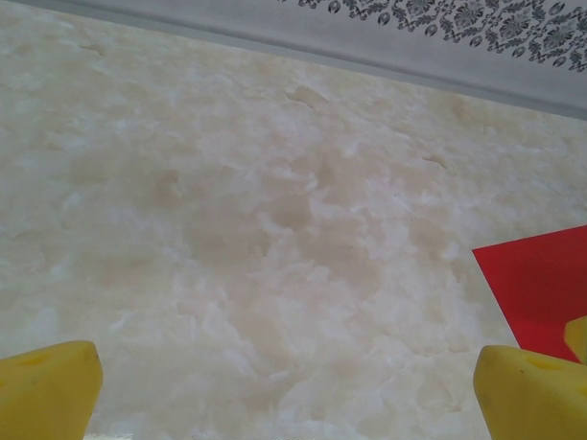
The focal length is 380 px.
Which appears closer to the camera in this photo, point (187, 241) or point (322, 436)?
point (322, 436)

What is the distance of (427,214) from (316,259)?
4.99 inches

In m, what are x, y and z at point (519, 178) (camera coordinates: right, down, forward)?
(0.251, -0.046, 0.422)

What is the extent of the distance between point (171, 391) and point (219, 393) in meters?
0.032

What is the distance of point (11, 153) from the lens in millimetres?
294

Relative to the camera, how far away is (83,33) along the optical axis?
0.367m

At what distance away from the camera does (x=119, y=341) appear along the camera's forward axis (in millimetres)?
253

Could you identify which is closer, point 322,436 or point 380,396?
point 322,436

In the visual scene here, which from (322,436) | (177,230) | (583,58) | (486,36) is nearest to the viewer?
(322,436)

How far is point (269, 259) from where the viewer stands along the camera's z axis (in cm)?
30.7

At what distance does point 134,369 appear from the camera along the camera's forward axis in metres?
0.248

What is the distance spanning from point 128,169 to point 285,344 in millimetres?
192

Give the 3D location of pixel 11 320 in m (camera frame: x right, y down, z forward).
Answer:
(-0.187, 0.067, 0.243)

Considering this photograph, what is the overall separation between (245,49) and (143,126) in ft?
0.487

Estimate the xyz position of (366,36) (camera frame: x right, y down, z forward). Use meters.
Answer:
(0.085, -0.212, 0.440)

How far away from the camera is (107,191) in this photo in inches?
11.80

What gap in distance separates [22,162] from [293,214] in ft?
0.729

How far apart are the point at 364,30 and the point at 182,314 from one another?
36.6 cm

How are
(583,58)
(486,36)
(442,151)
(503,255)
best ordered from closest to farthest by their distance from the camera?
(503,255) → (442,151) → (486,36) → (583,58)

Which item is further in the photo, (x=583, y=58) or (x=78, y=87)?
(x=583, y=58)

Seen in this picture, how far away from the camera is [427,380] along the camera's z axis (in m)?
0.293

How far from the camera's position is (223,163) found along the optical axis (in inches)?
13.26

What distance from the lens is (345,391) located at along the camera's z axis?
0.274m
